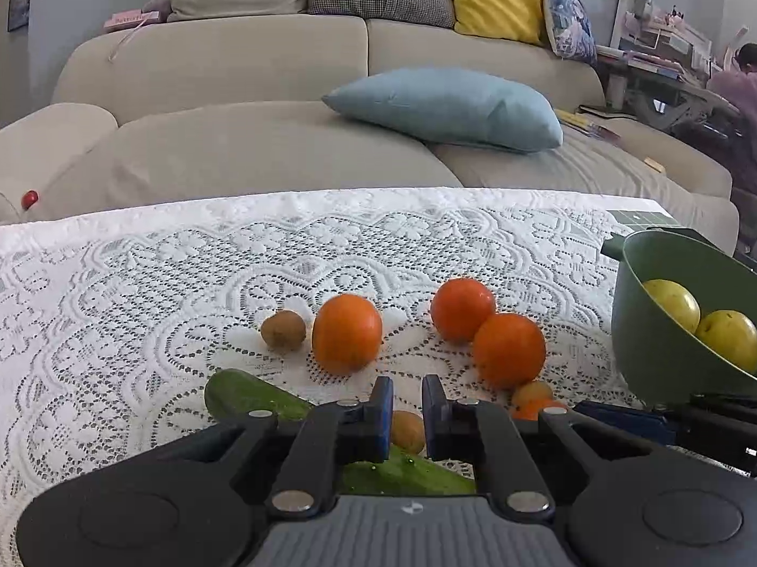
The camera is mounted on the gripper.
**Is the breadth of the orange at (348, 325) smaller than 9 centimetres? True or false?**
True

**Between the green bowl and the blue cushion at (437, 104), which is nearer the lens?**
Closer: the green bowl

**depth of the orange at (348, 325)**
That's 21.9 centimetres.

